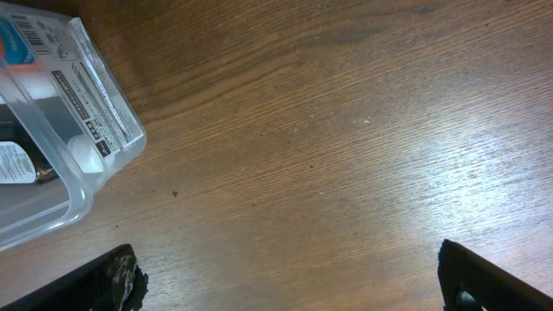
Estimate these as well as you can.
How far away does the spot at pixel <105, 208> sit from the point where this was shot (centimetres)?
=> 27.3cm
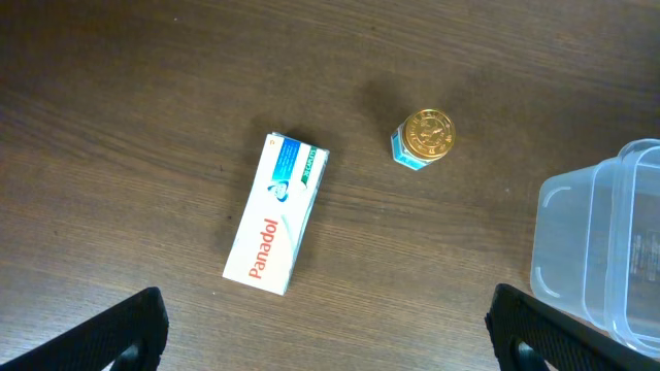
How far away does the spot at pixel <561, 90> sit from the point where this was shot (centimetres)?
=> 31.9cm
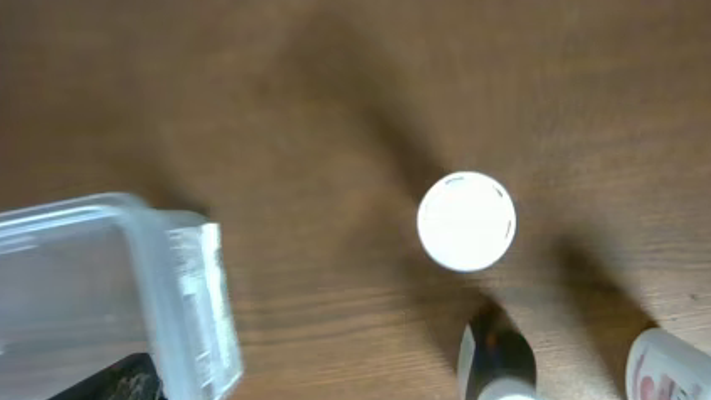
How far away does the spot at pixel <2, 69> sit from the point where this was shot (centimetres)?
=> 36.3cm
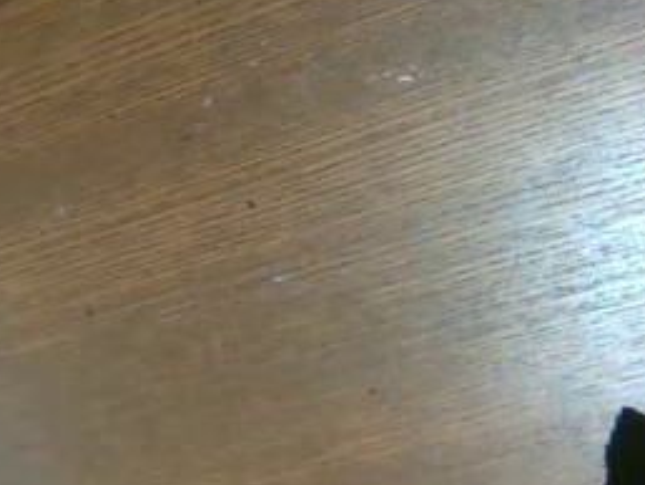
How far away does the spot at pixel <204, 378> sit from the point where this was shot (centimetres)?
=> 27.0cm
